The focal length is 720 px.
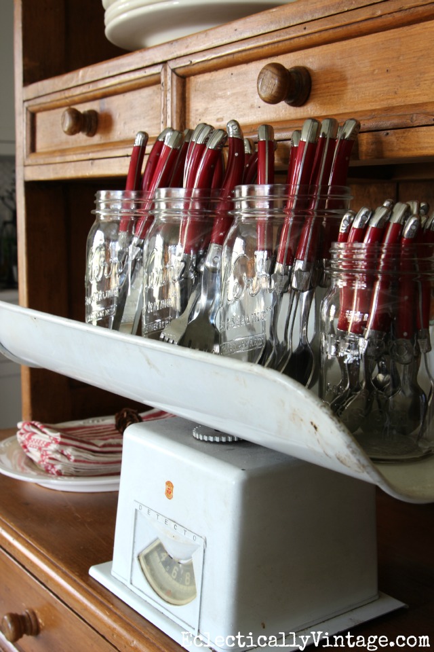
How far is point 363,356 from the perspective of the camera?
562 millimetres

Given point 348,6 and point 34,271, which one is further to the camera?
point 34,271

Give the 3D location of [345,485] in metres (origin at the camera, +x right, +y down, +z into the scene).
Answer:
(0.12, 0.14, 0.66)

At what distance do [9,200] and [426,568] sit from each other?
244 cm

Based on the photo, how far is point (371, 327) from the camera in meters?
0.55

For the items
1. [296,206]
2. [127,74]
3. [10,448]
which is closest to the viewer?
[296,206]

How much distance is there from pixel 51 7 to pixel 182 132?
0.60 meters

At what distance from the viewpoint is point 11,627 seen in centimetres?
86

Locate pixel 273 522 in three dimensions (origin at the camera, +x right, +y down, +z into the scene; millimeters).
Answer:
(48, 166, 608)

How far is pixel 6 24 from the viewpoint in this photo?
259 centimetres

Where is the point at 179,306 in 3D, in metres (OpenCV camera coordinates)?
(-0.04, -0.02, 0.69)

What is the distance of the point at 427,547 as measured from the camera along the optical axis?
34.0 inches

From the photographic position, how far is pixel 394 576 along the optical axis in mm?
788

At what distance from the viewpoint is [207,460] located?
62 centimetres

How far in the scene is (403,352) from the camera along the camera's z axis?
1.86ft

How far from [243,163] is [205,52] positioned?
0.17m

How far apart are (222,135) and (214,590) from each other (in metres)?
0.40

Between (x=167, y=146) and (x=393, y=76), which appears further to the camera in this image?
(x=167, y=146)

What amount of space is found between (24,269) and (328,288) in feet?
2.61

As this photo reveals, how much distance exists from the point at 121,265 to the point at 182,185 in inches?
4.4

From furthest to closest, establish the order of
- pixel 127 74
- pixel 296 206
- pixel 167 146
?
pixel 127 74 → pixel 167 146 → pixel 296 206

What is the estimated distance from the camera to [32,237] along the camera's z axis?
4.17ft

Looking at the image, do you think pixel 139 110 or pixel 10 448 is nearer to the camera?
pixel 139 110
